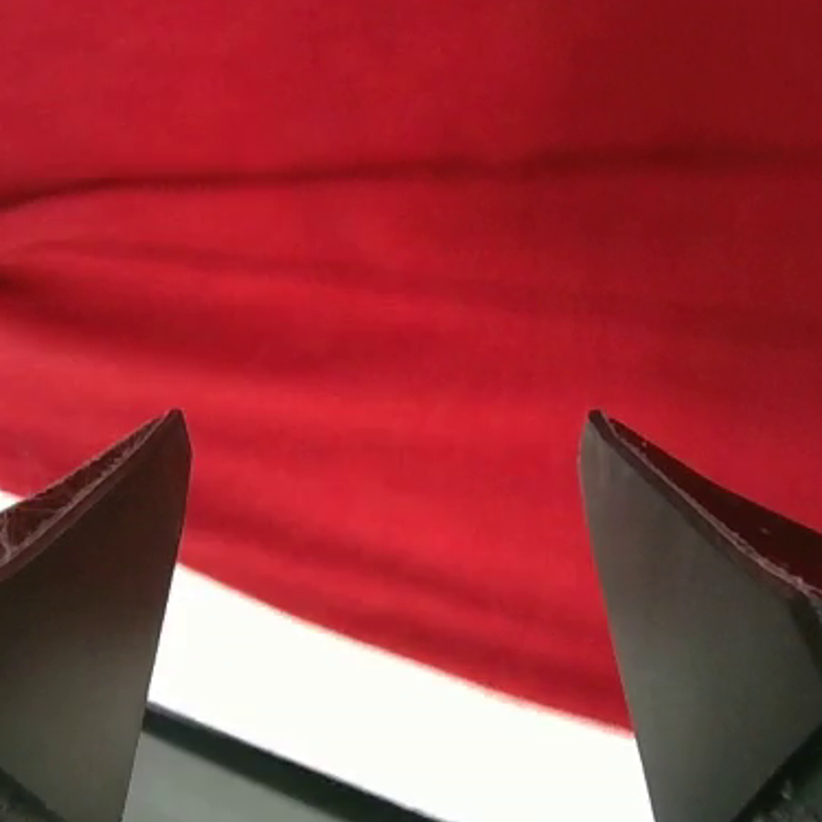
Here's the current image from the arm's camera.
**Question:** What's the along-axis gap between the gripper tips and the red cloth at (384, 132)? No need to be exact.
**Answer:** Around 6 cm forward.

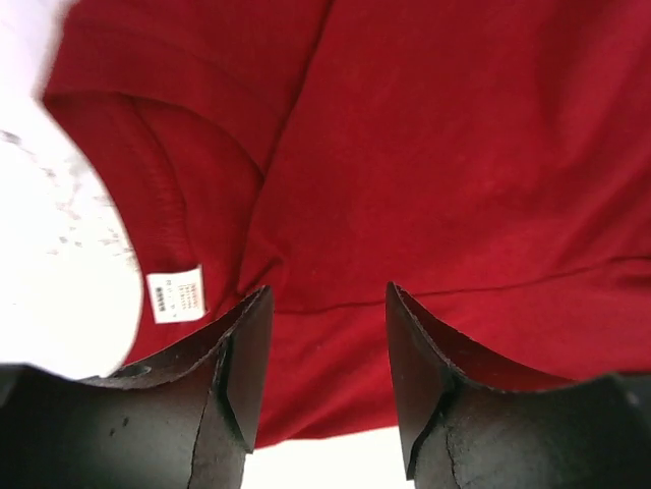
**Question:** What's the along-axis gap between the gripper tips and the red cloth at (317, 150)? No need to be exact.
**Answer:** Around 5 cm forward.

